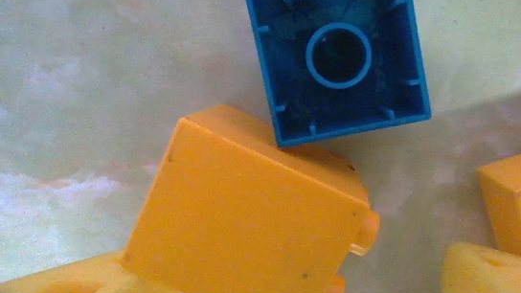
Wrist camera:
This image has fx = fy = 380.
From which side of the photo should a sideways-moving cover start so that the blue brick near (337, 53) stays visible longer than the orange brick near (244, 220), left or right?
Left.
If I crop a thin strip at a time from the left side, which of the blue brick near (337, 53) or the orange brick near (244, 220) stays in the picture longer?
The blue brick.
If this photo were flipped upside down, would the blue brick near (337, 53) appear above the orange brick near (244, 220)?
No.
